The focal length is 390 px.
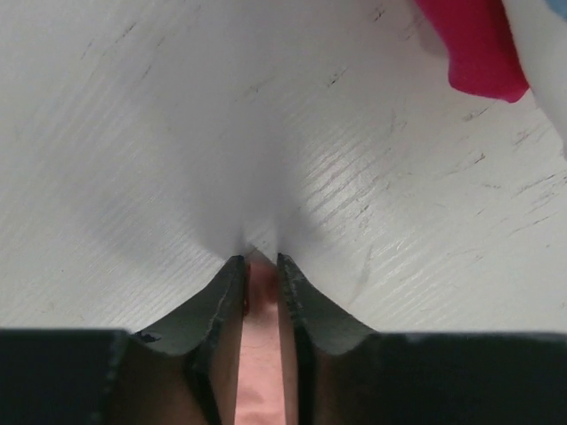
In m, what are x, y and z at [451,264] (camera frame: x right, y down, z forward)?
(0.067, 0.021, 0.158)

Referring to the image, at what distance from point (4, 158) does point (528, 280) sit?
20.4cm

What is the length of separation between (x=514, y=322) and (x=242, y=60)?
16.2cm

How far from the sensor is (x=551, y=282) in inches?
6.55

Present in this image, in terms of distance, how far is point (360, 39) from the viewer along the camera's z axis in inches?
4.53

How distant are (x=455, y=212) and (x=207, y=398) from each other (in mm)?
118

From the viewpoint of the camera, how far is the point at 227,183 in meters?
0.135

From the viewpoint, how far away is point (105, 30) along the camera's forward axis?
109 millimetres

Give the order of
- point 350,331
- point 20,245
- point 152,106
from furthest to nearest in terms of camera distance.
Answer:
point 20,245, point 152,106, point 350,331

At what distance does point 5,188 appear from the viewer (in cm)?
13.0

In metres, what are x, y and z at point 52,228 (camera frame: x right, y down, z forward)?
(-0.086, 0.006, 0.139)

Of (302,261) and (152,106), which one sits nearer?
(152,106)

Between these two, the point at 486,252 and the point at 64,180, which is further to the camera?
the point at 486,252

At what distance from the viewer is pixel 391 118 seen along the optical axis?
127 millimetres

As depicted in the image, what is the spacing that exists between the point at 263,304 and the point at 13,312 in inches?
4.13

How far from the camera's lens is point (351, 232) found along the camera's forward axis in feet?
0.485

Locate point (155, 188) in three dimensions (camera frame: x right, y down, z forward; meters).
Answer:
(-0.045, -0.008, 0.134)

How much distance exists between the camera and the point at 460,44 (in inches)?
3.65

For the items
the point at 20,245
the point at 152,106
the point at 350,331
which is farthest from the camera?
the point at 20,245

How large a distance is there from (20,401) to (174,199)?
11.0 centimetres

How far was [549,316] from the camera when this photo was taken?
0.581 feet

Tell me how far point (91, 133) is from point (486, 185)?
137 millimetres

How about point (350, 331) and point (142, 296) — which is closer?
point (350, 331)
